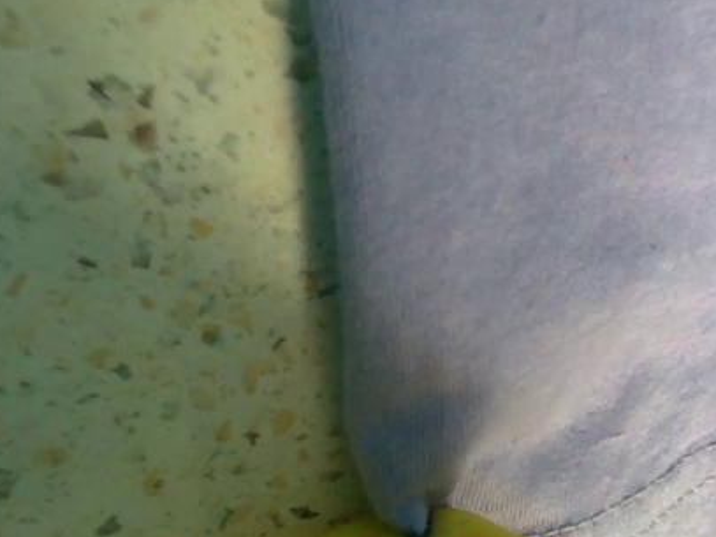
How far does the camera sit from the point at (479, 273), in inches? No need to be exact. 3 in
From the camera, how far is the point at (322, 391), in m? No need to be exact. 0.08 m
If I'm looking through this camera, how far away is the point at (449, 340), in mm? 80 mm
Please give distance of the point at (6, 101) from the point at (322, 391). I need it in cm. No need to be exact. 4 cm
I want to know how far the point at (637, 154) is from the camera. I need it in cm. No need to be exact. 8 cm
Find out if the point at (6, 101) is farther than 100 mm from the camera No
